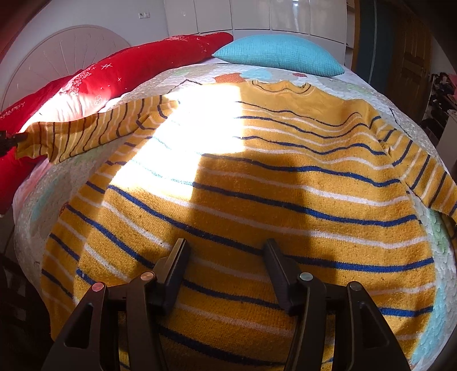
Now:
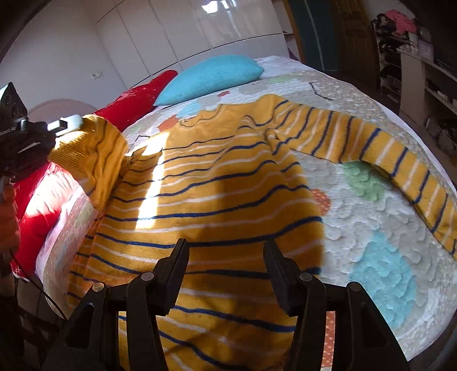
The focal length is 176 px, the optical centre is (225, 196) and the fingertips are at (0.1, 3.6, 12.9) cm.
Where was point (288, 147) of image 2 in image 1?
[398, 170]
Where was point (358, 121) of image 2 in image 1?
[450, 180]
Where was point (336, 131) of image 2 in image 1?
[432, 177]
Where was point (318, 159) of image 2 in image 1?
[414, 195]
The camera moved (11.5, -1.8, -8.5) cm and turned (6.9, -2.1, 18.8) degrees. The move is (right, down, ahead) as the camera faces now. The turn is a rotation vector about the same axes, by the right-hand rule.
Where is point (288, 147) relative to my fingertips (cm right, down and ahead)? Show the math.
In image 1: (398, 170)
Lens distortion: too large to triangulate
Depth: about 21.4 cm
Right of the camera: about 8.2 cm
Down from the camera: about -6.5 cm
Offset = (right, down, depth) - fingertips = (8.2, -6.5, 21.4) - (0.1, 3.6, 12.9) = (8.1, -10.1, 8.5) cm
Is that point where the fingertips would close? no
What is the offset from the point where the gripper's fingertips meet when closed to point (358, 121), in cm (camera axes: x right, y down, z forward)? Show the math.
In image 1: (450, 180)
Lens distortion: too large to triangulate
Depth: about 15.3 cm
Right of the camera: about 16.1 cm
Down from the camera: about -9.1 cm
Offset = (right, down, depth) - fingertips = (16.1, -9.1, 15.3) - (0.1, 3.6, 12.9) = (16.0, -12.7, 2.4) cm
Is that point where the fingertips would close? no
